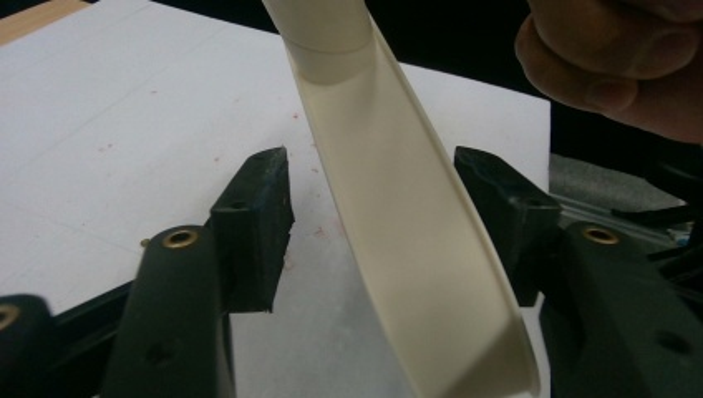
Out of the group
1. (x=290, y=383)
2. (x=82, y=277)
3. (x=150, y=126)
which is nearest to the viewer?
(x=290, y=383)

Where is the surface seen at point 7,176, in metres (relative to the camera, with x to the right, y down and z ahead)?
(-0.227, -0.015, 0.235)

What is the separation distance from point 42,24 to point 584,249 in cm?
52.6

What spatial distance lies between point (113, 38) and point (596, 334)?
0.456 meters

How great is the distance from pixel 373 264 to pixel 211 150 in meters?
0.218

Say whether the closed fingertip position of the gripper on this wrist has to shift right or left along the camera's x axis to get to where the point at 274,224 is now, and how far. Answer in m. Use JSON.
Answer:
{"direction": "left", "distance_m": 0.025}

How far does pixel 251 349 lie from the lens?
17.6 cm

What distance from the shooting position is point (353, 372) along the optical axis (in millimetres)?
173

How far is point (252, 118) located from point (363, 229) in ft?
0.772

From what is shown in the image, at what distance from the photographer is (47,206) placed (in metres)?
0.222

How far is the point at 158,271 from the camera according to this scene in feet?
0.224

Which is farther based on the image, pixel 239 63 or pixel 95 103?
pixel 239 63

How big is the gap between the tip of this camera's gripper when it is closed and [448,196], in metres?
0.027

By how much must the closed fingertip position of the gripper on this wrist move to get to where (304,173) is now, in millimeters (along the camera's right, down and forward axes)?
(-39, -14, 151)

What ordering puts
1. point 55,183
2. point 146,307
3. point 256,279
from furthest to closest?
point 55,183 > point 256,279 > point 146,307

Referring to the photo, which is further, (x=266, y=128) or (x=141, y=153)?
(x=266, y=128)

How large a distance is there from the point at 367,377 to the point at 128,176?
0.663 ft

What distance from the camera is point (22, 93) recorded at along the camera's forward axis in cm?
29.3

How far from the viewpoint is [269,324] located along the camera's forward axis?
0.606 feet

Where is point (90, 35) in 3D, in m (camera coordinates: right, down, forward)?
(-0.267, -0.167, 0.365)

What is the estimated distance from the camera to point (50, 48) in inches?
13.42

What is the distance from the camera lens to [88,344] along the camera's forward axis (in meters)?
0.067

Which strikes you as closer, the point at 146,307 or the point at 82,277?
the point at 146,307

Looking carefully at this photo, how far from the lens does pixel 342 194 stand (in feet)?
0.311

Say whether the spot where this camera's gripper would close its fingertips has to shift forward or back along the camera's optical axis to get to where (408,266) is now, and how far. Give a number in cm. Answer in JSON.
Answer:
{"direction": "back", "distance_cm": 2.2}

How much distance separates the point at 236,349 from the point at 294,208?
0.307ft

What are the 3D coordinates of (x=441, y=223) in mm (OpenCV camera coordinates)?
(22, 6, 87)
